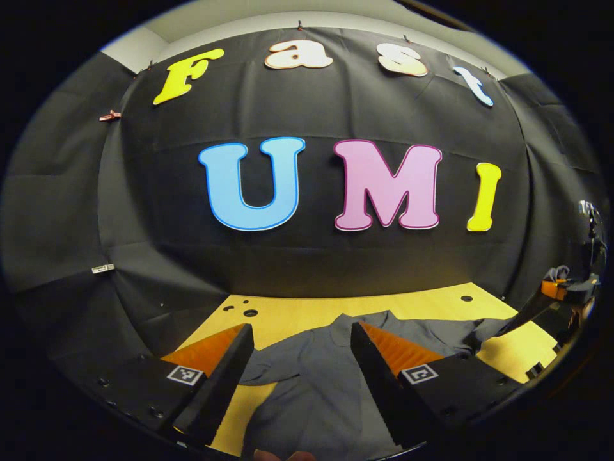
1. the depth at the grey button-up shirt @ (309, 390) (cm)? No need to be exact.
29 centimetres.
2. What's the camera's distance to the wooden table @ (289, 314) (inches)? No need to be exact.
25 inches.
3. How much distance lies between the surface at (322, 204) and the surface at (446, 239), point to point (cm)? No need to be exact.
47 centimetres.
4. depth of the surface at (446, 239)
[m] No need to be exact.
0.62 metres.
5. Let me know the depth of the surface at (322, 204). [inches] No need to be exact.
24 inches.
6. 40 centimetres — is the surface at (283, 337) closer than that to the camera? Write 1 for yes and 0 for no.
0
